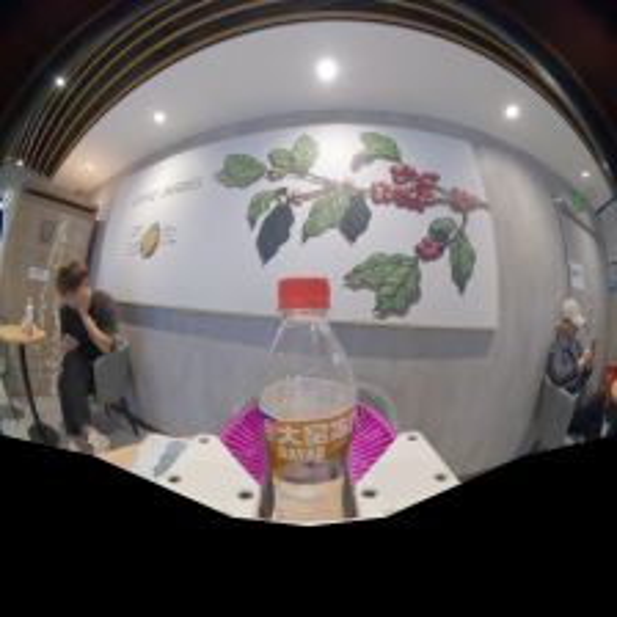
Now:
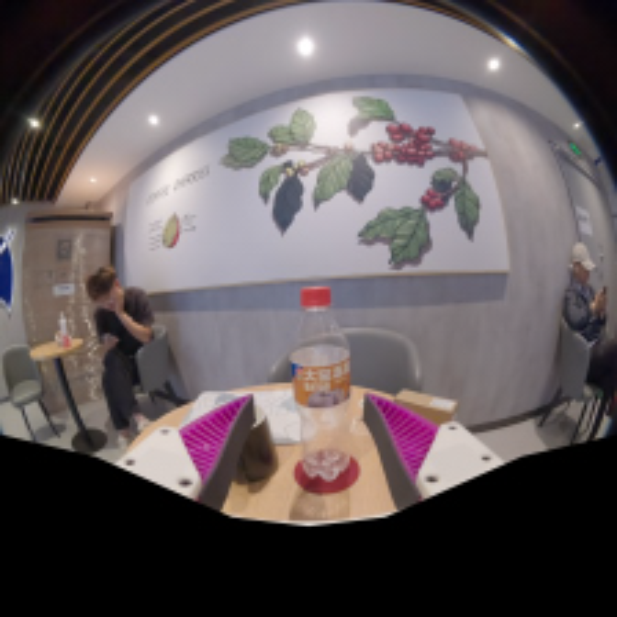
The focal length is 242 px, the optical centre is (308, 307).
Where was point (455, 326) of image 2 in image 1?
[435, 382]
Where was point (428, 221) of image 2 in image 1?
[420, 271]
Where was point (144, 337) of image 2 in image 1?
[105, 346]
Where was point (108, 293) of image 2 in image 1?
[76, 291]
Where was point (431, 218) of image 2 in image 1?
[423, 268]
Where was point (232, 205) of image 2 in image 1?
[217, 224]
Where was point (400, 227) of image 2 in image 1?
[390, 274]
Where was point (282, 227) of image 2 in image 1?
[264, 257]
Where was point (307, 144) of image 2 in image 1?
[306, 173]
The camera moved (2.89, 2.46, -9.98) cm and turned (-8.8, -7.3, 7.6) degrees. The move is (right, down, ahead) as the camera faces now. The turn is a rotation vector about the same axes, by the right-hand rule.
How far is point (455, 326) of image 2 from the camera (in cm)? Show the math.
Same point in image 1: (435, 382)
Lens distortion: too large to triangulate
Depth ≈ 113.0 cm
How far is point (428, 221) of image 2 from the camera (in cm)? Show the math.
Same point in image 1: (420, 271)
Lens distortion: too large to triangulate
Depth ≈ 107.5 cm
